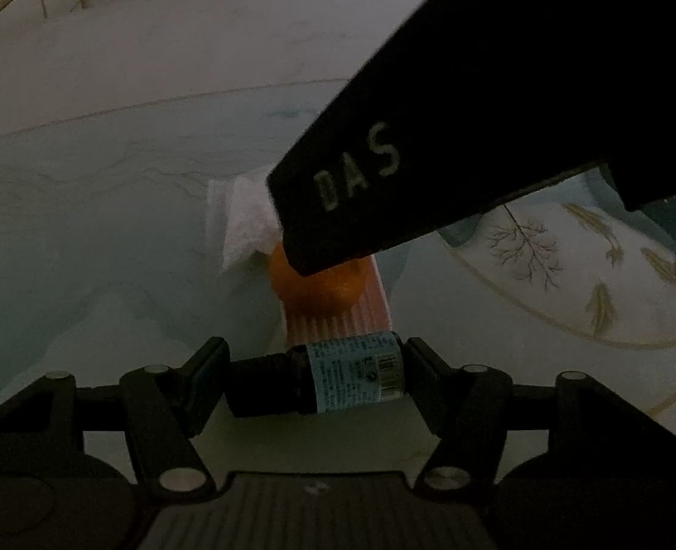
What depth does the camera see the small dark bottle at column 326, row 379 at? Answer in a sentence.

The range from the camera to the small dark bottle at column 326, row 379 is 14.3 cm.

the depth at the spot at pixel column 158, row 147? Answer in a sentence.

The spot at pixel column 158, row 147 sits 25.6 cm from the camera.

How far does the camera sit from the spot at pixel column 158, row 401? Answer in a sentence.

The z-distance from the camera to the spot at pixel column 158, row 401 is 8.9 cm.

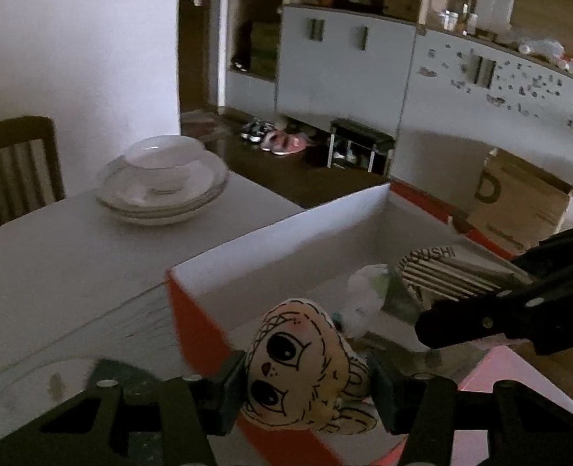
What depth does the camera see the big-eyed plush doll at column 299, row 366 at? Answer in a sentence.

The range from the camera to the big-eyed plush doll at column 299, row 366 is 12.5 cm.

the depth at the table at column 27, row 273? Answer in a sentence.

The table at column 27, row 273 sits 43.1 cm from the camera.

How far does the camera sit from the spot at pixel column 438, row 264? Answer in a sentence.

The z-distance from the camera to the spot at pixel column 438, row 264 is 15.8 cm.

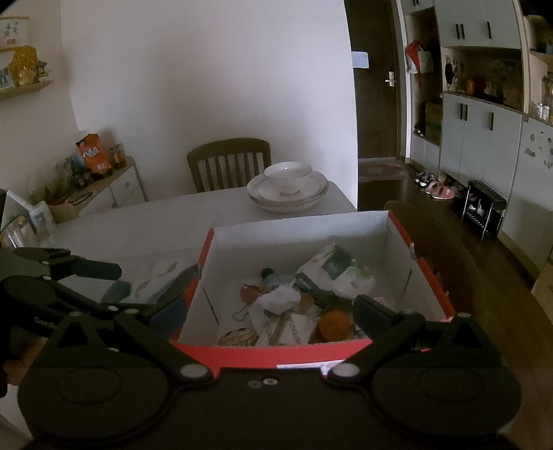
What depth does the camera see the box at column 300, row 353 at? Answer in a sentence.

The range from the camera to the box at column 300, row 353 is 19.4 cm.

the depth at the crumpled tissue at column 280, row 298? Answer in a sentence.

The crumpled tissue at column 280, row 298 sits 33.6 cm from the camera.

How far does the camera sit from the binder clip at column 249, row 293? Answer in a sentence.

The z-distance from the camera to the binder clip at column 249, row 293 is 39.1 cm.

